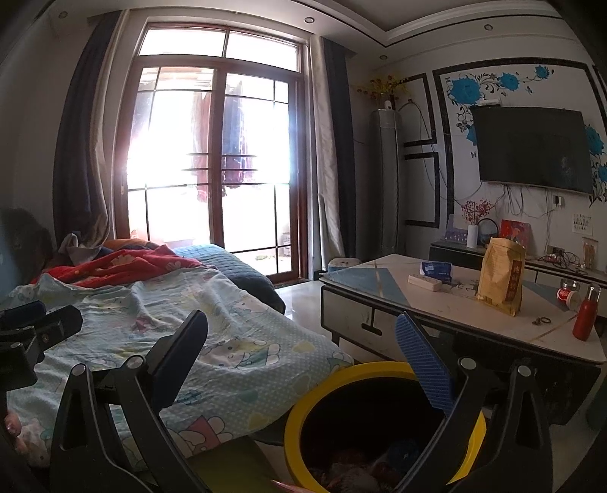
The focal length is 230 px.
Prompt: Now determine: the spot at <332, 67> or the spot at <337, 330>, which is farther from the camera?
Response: spot at <332, 67>

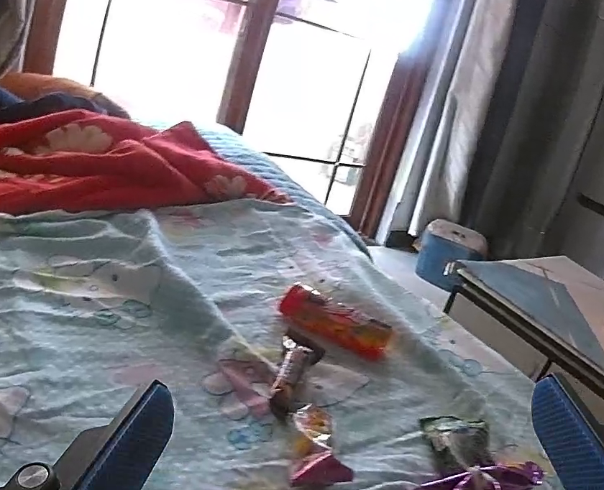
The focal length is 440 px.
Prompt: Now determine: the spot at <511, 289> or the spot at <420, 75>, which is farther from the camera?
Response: spot at <420, 75>

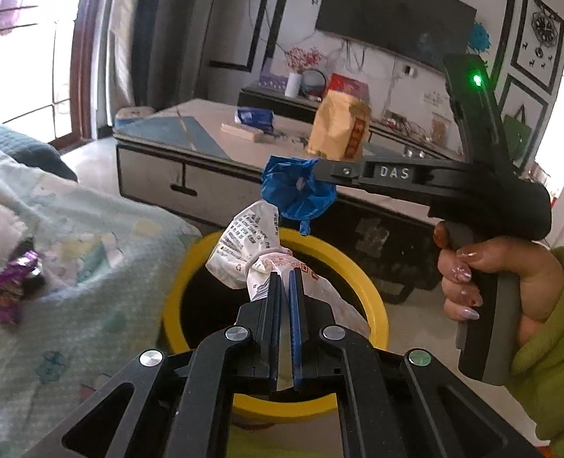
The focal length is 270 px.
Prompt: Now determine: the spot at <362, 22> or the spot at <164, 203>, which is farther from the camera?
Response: spot at <362, 22>

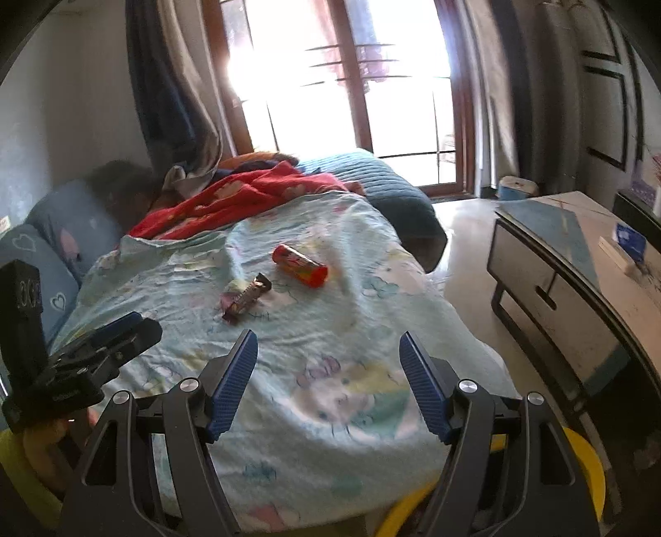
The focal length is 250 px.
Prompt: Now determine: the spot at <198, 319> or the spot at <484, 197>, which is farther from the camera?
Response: spot at <484, 197>

